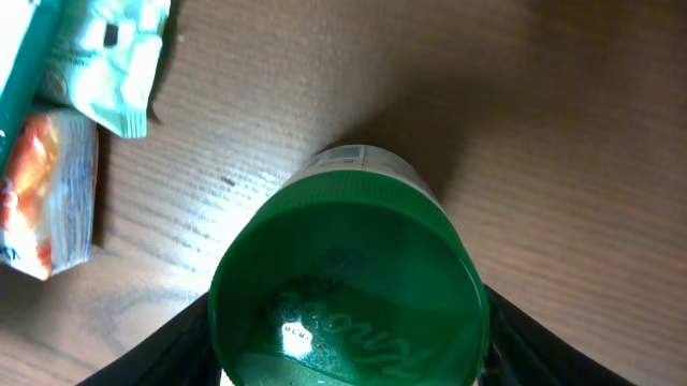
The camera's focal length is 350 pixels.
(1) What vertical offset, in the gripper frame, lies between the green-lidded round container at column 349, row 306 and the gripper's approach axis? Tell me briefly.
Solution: Approximately 1.6 centimetres up.
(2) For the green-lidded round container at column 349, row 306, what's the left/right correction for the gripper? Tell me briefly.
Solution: Around 0.2 centimetres right.
